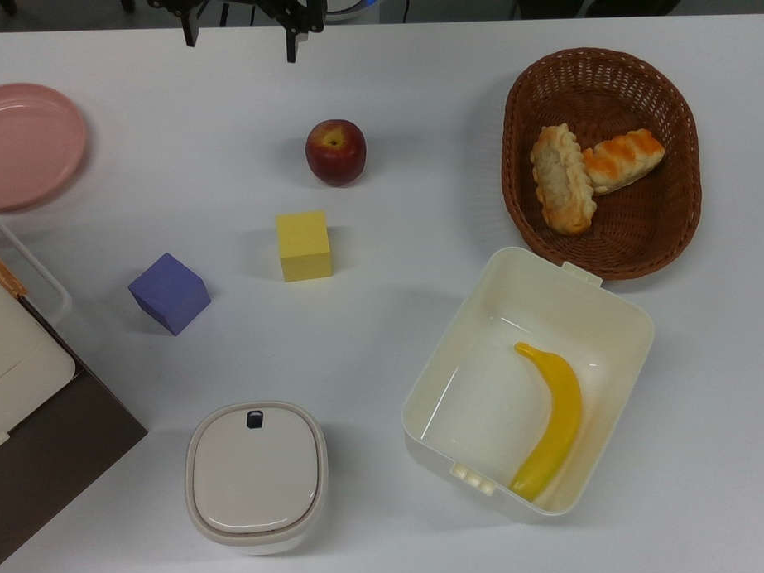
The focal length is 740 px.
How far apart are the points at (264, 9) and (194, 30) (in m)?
0.09
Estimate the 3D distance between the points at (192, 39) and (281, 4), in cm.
10.1
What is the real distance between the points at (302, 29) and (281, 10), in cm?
2.8
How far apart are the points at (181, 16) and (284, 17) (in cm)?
9.3
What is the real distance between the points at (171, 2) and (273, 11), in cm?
9.4
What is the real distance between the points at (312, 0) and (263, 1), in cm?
4.1
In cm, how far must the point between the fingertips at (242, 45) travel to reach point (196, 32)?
4.3
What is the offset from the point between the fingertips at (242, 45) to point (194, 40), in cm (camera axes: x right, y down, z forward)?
-4.3, -0.3, -0.8
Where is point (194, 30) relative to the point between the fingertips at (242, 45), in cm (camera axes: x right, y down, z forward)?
-4.2, -1.1, -0.9
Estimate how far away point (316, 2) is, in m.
0.61
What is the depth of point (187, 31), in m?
0.66
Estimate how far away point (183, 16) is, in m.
0.65
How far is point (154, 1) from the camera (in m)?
0.63
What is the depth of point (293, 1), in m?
0.64
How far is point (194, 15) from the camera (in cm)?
66.5
